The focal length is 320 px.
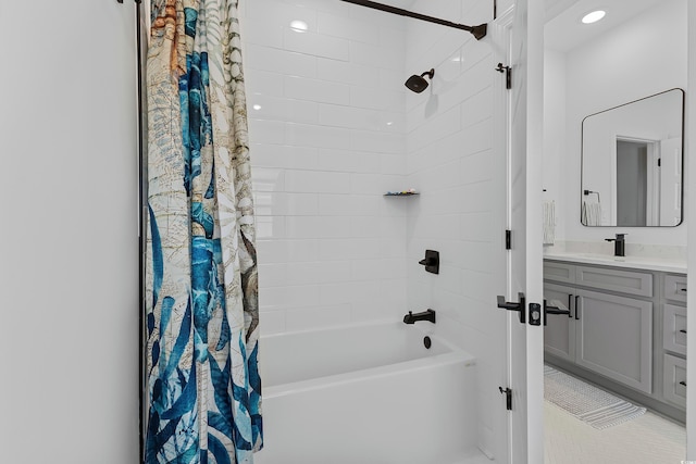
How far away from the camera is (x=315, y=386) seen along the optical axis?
1325 millimetres

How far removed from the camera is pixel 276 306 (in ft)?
6.58

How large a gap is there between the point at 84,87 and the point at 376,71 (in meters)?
1.96

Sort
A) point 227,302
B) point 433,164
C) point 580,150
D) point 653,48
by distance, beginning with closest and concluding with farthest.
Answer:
1. point 227,302
2. point 433,164
3. point 653,48
4. point 580,150

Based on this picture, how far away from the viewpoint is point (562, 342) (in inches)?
105

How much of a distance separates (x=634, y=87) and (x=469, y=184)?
82.1 inches

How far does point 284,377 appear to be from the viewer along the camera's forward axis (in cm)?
190

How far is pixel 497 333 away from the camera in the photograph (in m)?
1.48

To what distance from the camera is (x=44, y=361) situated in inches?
18.2

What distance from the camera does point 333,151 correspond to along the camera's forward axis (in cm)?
213

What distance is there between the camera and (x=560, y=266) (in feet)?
8.80

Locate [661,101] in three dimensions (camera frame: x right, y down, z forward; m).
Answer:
(2.34, -0.97, 2.37)

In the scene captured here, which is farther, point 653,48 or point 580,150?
point 580,150

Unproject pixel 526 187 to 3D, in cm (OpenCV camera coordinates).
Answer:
(54, -13, 96)

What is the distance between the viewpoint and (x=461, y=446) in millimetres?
1564

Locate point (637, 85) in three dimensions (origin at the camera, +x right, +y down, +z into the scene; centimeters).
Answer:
(230, -117, 252)

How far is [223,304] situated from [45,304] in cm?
56

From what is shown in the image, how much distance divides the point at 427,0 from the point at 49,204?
234 cm

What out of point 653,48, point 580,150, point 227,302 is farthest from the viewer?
point 580,150

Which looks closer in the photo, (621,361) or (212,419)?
(212,419)

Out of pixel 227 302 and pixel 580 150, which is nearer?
pixel 227 302

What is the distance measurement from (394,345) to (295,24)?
7.20 feet

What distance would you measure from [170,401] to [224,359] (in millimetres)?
178
